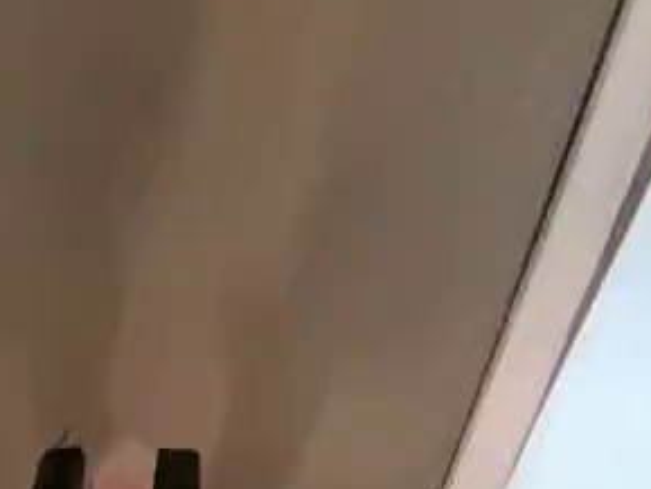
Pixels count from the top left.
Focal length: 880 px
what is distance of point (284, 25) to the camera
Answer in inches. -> Roughly 6.1in
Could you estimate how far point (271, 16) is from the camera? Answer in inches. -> Roughly 6.1in
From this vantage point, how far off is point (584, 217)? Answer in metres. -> Roughly 0.176m
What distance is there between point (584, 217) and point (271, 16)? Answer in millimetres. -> Roughly 71mm
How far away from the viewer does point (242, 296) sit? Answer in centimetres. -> Roughly 18.2cm
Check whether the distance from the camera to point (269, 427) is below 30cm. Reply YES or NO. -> YES
